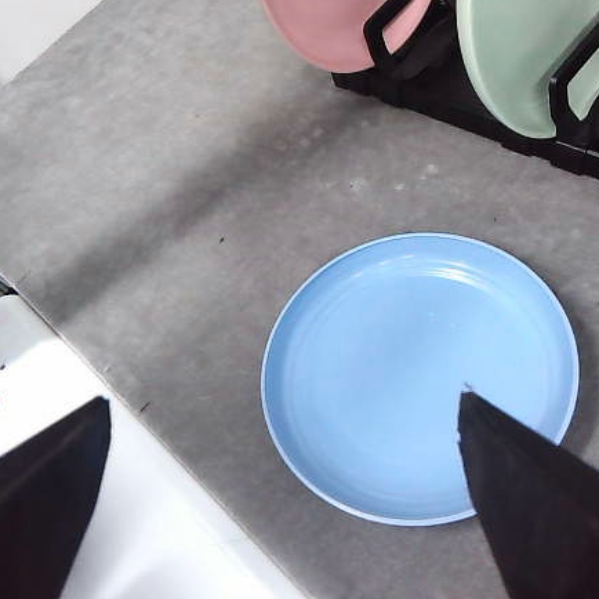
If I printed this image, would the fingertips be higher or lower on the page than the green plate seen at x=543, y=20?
lower
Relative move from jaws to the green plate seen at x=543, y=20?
right 0.182 meters; up 0.074 meters; forward 0.369 meters
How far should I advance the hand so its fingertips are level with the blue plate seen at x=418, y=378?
about 0.251 meters
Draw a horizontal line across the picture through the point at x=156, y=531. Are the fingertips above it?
yes
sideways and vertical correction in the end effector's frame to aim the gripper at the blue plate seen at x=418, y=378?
right 0.088 meters; down 0.146 meters
